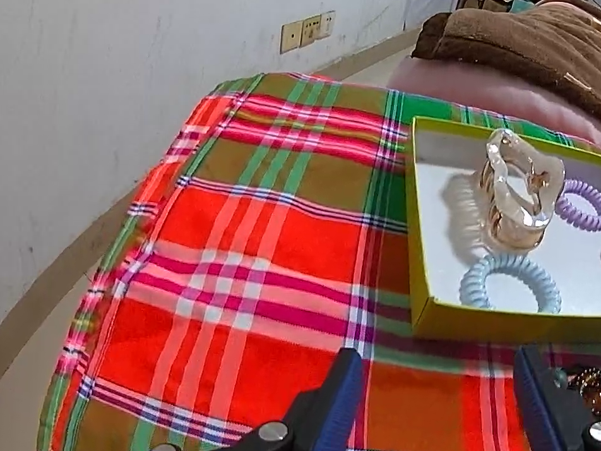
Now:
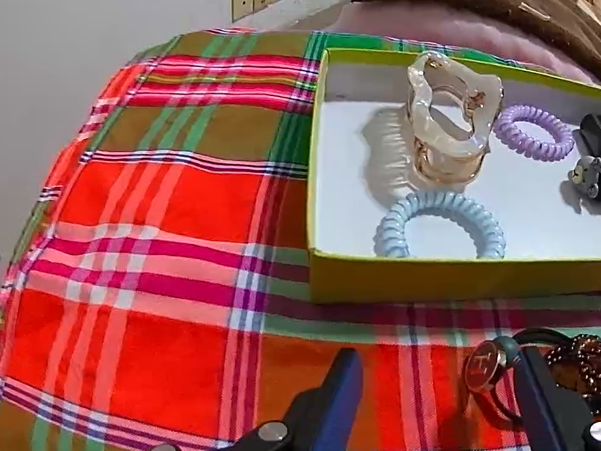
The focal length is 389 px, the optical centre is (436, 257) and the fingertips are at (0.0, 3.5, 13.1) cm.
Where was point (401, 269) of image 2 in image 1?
[494, 318]
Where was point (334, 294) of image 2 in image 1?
[435, 333]
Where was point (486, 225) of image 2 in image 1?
[546, 285]
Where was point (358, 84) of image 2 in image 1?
[436, 150]
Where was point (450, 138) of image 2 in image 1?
[525, 213]
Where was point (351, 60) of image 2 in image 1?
[433, 129]
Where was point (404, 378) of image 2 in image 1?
[484, 403]
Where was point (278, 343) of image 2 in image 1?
[386, 370]
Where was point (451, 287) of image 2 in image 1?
[521, 333]
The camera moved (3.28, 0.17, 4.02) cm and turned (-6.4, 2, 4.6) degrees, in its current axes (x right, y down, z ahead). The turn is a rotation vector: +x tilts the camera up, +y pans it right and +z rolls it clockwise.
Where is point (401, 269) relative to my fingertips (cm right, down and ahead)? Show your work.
Same point in image 1: (494, 318)
Lens distortion: small
With the camera's turn undone = (494, 318) rotated by (6.4, -2, -4.6) degrees = (483, 270)
Shift in x = 483 - 401 = 82 px
Pixels from centre = 483 - 436 = 47 px
Depth = (focal length × move right - pixels from centre × move ahead) / shift = (389 × 3.28 - 47 × 4.02) / 82 = (1275.92 - 188.94) / 82 = 1086.98 / 82 = 13.3 cm
Right of the camera = (x - centre x) × depth / focal length = (401 - 436) × 13.3 / 389 = -1.2 cm
Down from the camera = (y - centre y) × depth / focal length = (269 - 257) × 13.3 / 389 = 0.4 cm
Offset = (right, down, depth) - fingertips = (-1.2, 0.4, 13.3) - (0.0, 3.5, 13.1) = (-1.2, -3.1, 0.2) cm
If I closed now, would that point be between the fingertips? no
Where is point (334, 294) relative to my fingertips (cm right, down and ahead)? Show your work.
Same point in image 1: (435, 333)
Lens distortion: small
With the camera's turn undone = (435, 333) rotated by (6.4, -2, -4.6) degrees = (426, 289)
Shift in x = 426 - 334 = 92 px
Pixels from centre = 426 - 436 = -10 px
Depth = (focal length × move right - pixels from centre × move ahead) / shift = (389 × 3.28 - (-10) × 4.02) / 92 = (1275.92 - (-40.2)) / 92 = 1316.12 / 92 = 14.3 cm
Right of the camera ≈ -3.9 cm
Down from the camera ≈ 1.4 cm
Offset = (right, down, depth) - fingertips = (-3.9, 1.4, 14.3) - (0.0, 3.5, 13.1) = (-3.9, -2.1, 1.2) cm
If I closed now, would that point be between the fingertips? no
